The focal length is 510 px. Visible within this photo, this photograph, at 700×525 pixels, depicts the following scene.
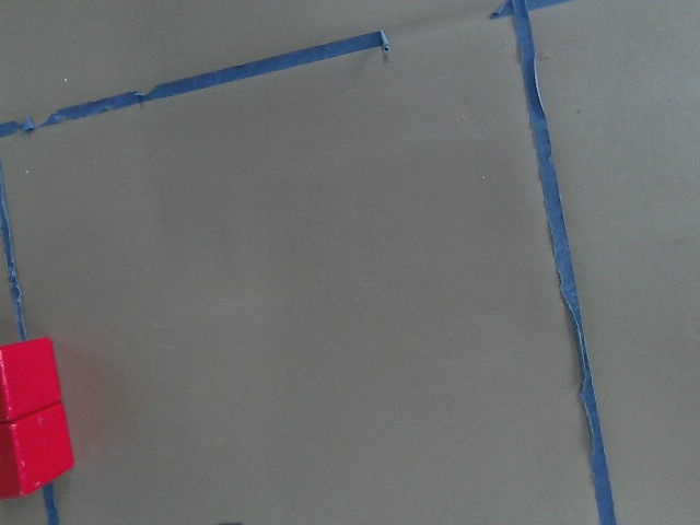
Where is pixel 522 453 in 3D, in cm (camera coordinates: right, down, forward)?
(11.3, 12.8, 33.5)

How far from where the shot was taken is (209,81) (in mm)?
363

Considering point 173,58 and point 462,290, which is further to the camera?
point 173,58

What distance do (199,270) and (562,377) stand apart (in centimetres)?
26.0

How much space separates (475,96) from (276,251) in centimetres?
17.1

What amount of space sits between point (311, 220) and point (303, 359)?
0.098 metres

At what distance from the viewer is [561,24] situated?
0.329m

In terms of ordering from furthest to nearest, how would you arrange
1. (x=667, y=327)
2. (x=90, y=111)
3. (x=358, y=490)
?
(x=90, y=111), (x=358, y=490), (x=667, y=327)

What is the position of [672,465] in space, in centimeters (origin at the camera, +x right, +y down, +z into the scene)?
(20.5, 13.1, 32.2)

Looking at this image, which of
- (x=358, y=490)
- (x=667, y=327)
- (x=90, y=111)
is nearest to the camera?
(x=667, y=327)

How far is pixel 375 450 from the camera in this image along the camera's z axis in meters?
0.349

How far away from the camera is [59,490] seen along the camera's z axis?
0.383 metres

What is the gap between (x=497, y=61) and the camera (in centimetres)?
33.5

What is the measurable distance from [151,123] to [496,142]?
0.245m

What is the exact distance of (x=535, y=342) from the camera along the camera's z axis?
333 mm

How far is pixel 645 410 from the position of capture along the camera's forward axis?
324 mm

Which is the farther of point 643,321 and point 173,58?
point 173,58

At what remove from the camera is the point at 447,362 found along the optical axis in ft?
1.120

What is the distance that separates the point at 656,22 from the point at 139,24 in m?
0.354

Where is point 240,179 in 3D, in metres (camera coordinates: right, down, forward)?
(-0.079, -0.058, 0.361)

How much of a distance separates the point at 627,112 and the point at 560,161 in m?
0.051

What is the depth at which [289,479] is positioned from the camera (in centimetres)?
35.8
